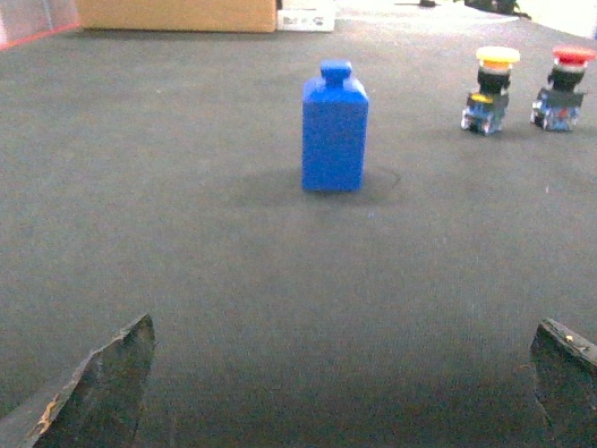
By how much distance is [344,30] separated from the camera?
1.18 m

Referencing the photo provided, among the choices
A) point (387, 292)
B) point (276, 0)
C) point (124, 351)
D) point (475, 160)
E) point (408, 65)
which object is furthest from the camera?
point (276, 0)

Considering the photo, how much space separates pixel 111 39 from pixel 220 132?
66.3 centimetres

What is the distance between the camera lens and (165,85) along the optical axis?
644 millimetres

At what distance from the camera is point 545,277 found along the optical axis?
10.39 inches

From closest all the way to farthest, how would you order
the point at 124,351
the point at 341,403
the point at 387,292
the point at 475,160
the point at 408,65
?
the point at 124,351
the point at 341,403
the point at 387,292
the point at 475,160
the point at 408,65

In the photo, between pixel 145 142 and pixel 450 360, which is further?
pixel 145 142

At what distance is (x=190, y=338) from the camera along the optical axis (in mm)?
226

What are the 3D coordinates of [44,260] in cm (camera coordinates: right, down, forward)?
(-15.3, 2.2, 27.6)

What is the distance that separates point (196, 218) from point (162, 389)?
137mm

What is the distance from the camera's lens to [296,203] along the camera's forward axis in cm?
33.7

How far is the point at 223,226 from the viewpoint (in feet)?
1.02

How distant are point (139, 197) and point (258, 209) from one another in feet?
0.30

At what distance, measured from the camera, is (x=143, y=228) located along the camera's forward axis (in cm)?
30.8

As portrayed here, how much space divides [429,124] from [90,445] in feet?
1.58

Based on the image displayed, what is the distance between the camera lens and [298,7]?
1130 millimetres

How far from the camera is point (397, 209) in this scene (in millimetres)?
331

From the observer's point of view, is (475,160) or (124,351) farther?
(475,160)

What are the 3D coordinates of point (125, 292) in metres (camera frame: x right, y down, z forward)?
(-0.096, 0.038, 0.252)

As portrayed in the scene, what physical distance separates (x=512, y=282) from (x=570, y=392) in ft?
0.62

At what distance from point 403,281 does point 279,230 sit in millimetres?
90

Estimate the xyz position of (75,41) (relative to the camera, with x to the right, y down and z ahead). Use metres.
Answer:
(-0.462, -0.379, 0.958)

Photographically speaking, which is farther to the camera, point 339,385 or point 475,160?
point 475,160
